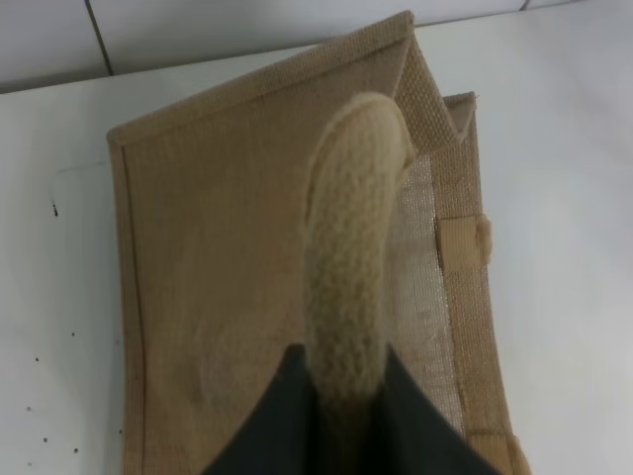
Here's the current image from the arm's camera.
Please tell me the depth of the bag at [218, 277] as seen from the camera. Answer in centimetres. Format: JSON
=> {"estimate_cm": 43}
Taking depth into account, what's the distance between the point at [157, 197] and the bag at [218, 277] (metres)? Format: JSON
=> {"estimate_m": 0.08}
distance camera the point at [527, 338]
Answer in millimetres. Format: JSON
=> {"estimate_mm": 514}
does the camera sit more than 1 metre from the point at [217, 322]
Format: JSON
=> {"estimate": false}
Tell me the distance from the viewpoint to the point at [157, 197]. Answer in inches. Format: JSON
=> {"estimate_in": 18}
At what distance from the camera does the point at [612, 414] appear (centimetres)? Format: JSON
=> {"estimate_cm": 51}
